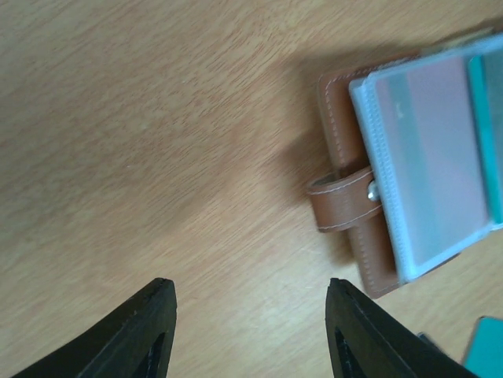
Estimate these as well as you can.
Pulling the card holder seen at <342, 110> to centre it in the picture: is the leading edge its right or left side?

left

If the camera panned right, would the teal card seen at <485, 346>'s distance from the centre of the view grow?

no

